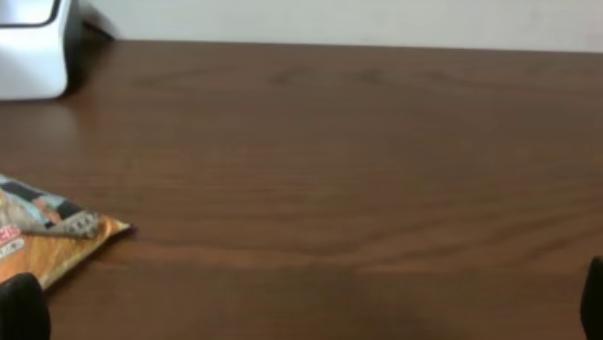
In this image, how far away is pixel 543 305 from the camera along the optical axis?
309 mm

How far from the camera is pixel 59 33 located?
451mm

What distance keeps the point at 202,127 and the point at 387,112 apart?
0.549 ft

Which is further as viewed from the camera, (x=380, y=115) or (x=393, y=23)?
(x=393, y=23)

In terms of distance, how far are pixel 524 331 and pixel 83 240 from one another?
0.846ft

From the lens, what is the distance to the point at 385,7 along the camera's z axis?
22.60 inches

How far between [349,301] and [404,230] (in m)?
0.07

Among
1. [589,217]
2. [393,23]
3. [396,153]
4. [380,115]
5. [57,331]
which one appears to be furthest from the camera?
[393,23]

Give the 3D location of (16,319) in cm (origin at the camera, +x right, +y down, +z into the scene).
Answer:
(-4.6, 2.4, 8.6)

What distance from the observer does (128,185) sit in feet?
1.27

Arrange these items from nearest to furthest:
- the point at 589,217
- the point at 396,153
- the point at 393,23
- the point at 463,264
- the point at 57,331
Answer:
1. the point at 57,331
2. the point at 463,264
3. the point at 589,217
4. the point at 396,153
5. the point at 393,23

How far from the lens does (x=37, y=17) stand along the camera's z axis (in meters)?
0.47

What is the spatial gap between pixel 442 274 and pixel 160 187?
0.20m

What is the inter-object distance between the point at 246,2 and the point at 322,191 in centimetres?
28.4

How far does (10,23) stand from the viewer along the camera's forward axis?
453mm

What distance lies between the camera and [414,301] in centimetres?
30.9

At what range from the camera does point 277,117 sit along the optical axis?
468 mm

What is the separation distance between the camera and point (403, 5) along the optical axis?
0.57 meters

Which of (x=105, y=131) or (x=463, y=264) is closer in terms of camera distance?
(x=463, y=264)

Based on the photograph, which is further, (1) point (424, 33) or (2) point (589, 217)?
(1) point (424, 33)

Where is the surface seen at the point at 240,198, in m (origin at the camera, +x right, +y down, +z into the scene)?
(-0.044, 0.019, 0.378)

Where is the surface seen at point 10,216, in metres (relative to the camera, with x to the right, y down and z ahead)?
(-0.163, 0.025, 0.296)

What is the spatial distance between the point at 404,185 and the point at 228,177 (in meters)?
0.13
